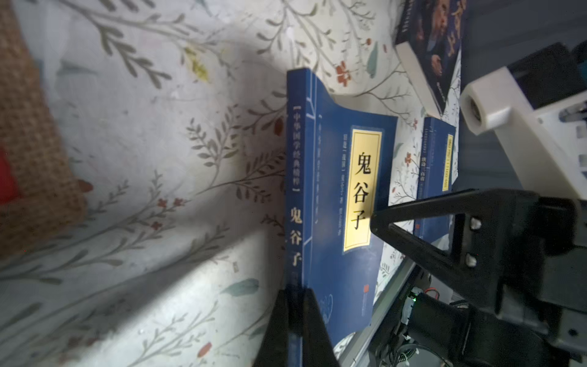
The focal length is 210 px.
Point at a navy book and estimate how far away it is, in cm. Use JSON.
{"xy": [339, 140], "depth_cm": 12.7}
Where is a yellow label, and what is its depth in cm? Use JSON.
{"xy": [365, 142], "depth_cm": 14.7}
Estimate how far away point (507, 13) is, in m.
0.336
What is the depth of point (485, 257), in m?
0.108
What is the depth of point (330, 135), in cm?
11.8
